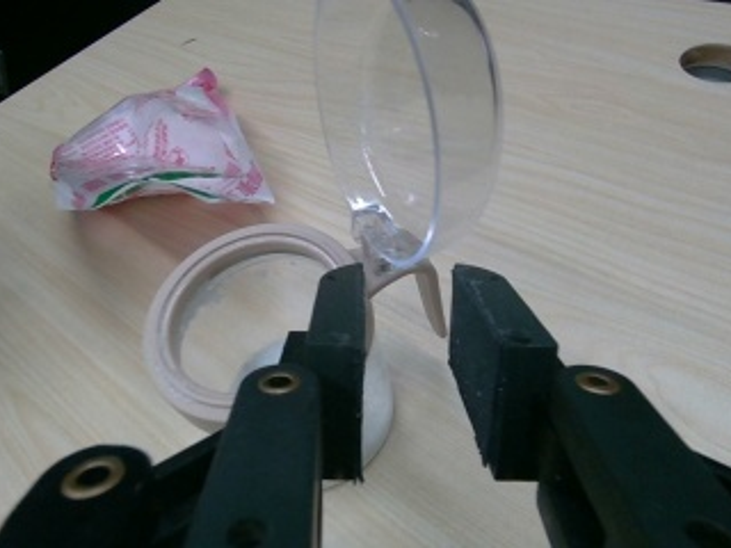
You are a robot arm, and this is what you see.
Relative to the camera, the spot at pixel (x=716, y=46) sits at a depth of 0.36m.
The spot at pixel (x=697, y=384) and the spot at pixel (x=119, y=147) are 0.36m apart.
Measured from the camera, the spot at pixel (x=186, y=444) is 0.24m away.
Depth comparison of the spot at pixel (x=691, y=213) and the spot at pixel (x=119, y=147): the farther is the spot at pixel (x=119, y=147).
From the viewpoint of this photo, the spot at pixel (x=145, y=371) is 0.27m away.
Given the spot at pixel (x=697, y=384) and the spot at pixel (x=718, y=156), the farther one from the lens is the spot at pixel (x=718, y=156).
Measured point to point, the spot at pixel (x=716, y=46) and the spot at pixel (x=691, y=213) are 0.18m apart.
